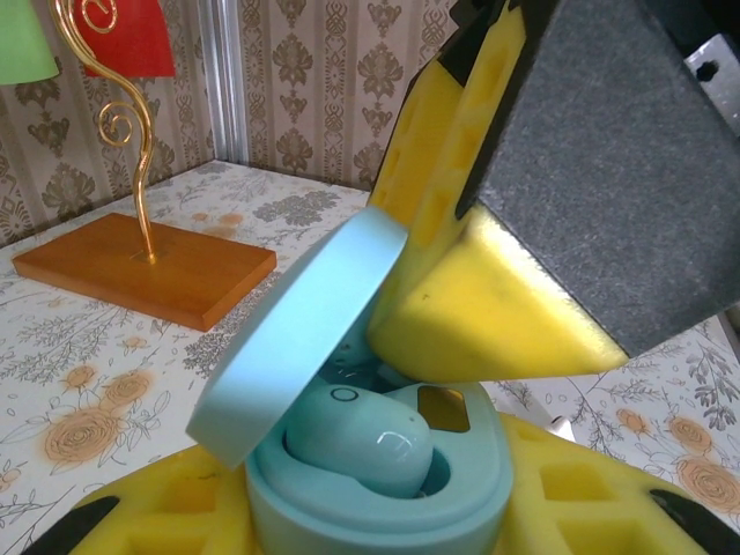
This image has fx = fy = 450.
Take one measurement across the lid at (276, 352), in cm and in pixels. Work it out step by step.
Actual span ≈ 3.9 cm
Endpoints: (204, 446), (384, 213)
Span in pixels = √((384 − 204)² + (446 − 213)²) = 294 px
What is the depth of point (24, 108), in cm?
47.1
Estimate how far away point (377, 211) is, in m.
0.068
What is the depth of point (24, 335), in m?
0.356
